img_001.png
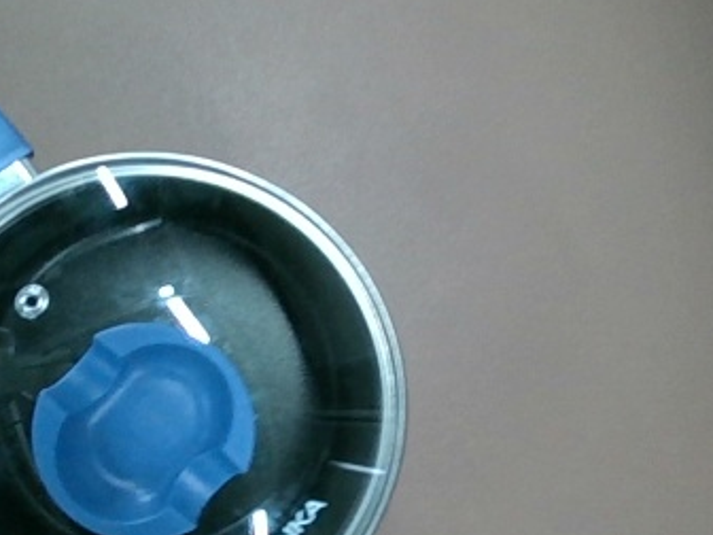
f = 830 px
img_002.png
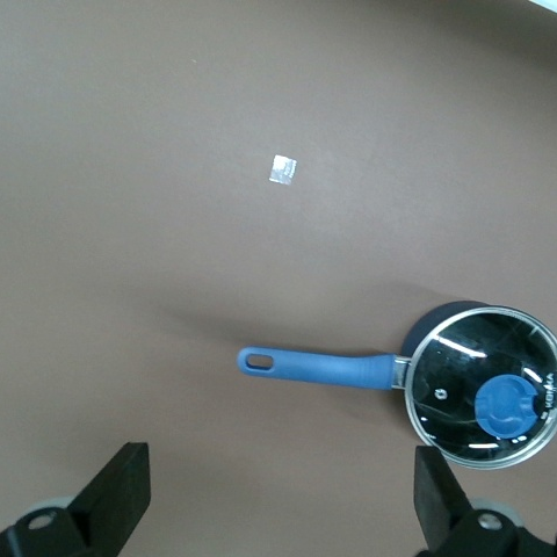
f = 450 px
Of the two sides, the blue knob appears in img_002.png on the right.
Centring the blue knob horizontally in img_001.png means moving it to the right.
